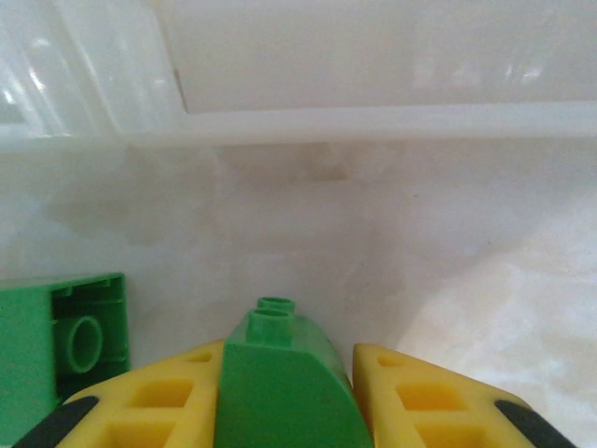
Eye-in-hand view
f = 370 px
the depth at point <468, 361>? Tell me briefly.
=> Estimated at 9.9 cm.
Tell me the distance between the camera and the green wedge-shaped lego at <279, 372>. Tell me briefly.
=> Looks like 6.8 cm.
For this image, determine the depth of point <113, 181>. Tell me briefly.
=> It's 10.5 cm away.
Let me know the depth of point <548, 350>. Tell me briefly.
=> About 9.8 cm.
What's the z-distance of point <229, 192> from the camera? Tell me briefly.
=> I'd estimate 10.4 cm.
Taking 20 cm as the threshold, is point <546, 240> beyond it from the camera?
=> No
